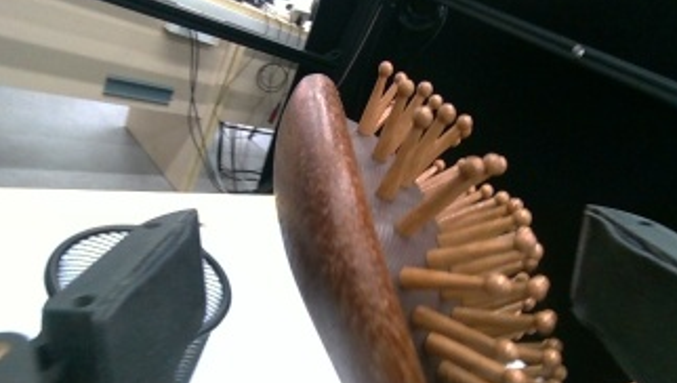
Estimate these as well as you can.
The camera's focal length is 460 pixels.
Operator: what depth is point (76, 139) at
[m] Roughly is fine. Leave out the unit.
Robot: 1.8
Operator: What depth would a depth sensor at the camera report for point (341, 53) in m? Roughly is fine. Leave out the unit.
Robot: 1.4
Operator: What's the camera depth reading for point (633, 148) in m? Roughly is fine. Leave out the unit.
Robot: 1.1
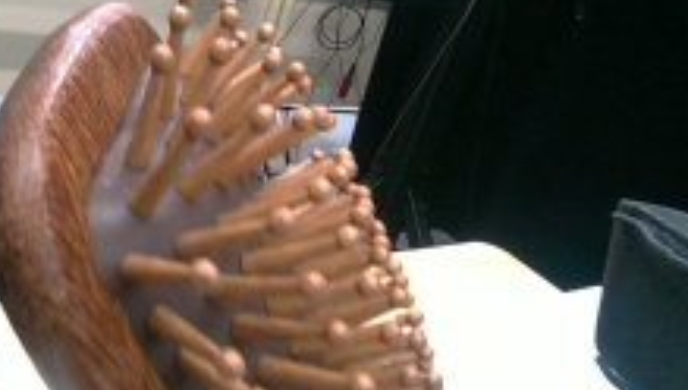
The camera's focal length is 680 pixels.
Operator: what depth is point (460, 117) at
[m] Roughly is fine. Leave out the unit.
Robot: 1.5
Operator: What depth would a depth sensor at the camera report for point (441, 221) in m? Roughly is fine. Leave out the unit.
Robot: 1.6
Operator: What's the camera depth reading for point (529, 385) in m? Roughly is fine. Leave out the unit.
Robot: 0.4
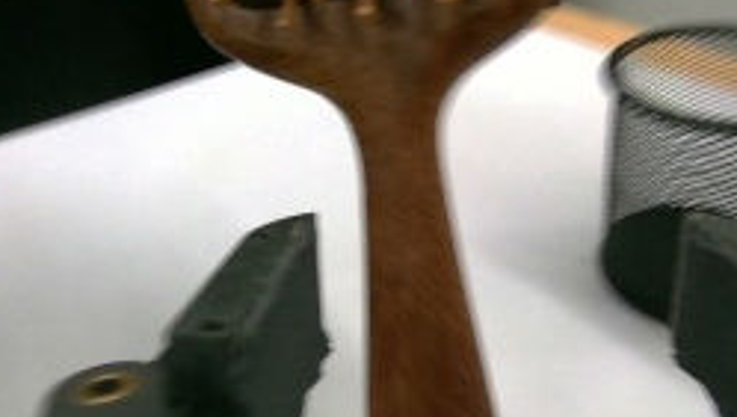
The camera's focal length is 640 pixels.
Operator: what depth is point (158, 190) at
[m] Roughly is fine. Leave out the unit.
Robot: 0.4
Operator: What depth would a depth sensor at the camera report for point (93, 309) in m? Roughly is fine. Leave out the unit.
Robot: 0.3
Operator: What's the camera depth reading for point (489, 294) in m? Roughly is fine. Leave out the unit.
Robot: 0.3
